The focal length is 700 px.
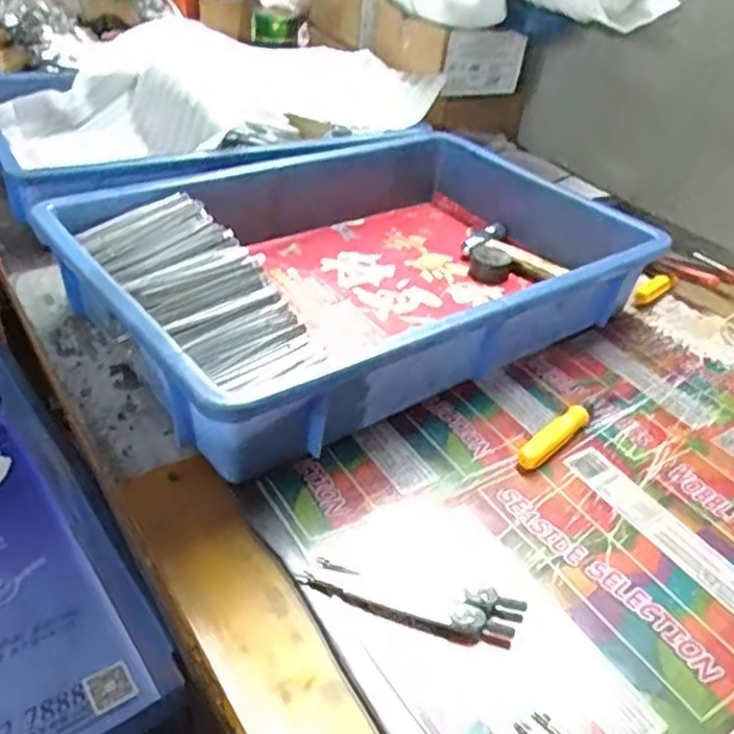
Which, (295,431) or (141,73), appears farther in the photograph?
(141,73)

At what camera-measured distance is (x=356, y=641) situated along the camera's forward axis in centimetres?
34.8

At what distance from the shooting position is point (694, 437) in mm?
504

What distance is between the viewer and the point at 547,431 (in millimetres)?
474

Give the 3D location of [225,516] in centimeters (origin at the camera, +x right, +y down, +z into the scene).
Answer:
(-8.0, 8.5, 40.0)

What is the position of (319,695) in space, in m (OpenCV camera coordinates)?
(-0.022, 0.152, 0.326)

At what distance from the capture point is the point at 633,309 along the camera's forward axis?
0.641 meters

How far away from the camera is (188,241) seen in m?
0.506

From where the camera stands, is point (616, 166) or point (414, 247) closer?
point (414, 247)

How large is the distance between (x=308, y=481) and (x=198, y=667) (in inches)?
5.04

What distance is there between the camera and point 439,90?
76.2 cm

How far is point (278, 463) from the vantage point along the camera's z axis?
1.391ft

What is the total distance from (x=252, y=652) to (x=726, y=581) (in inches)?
10.56

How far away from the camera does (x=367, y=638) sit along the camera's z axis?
0.350 metres

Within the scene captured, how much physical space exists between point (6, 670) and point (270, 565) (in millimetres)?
247

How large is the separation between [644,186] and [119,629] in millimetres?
699

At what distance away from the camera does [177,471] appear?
16.78 inches

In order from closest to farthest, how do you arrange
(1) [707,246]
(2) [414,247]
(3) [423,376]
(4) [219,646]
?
(4) [219,646] → (3) [423,376] → (2) [414,247] → (1) [707,246]

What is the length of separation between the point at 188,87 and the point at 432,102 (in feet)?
0.845

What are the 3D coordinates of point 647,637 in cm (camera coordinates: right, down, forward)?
(14.8, 14.2, 37.0)

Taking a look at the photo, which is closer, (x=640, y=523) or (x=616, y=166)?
(x=640, y=523)

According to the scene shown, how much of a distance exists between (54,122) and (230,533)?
592 mm

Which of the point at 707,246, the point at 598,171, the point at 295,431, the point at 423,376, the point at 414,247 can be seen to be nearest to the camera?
the point at 295,431
